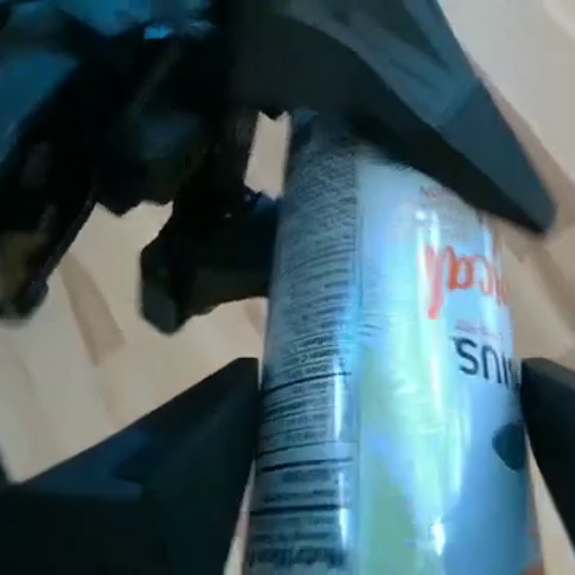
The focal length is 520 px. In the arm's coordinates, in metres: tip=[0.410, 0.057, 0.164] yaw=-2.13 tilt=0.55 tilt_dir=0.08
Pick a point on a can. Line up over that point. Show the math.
Can: pixel (390, 468)
Going straight down, the gripper lands at: (396, 376)
Error right in the picture ≈ 0.006 m
Error up in the picture ≈ -0.012 m
Picture right, in the arm's axes = (cos(yaw), sin(yaw)) = (cos(-2.13), sin(-2.13)) = (-0.531, -0.848)
Picture up, in the arm's axes = (-sin(yaw), cos(yaw)) = (0.848, -0.531)
Move = error right · picture right + error up · picture up = 0.006 · (-0.531, -0.848) + (-0.012) · (0.848, -0.531) = (-0.013, 0.001) m
Goal = tip + move = (0.410, 0.057) + (-0.013, 0.001) = (0.397, 0.058) m
Distance to move = √((-0.013)² + 0.001²) = 0.013 m
Lined up before the move (within 0.02 m)? 0.013 < 0.02, so yes
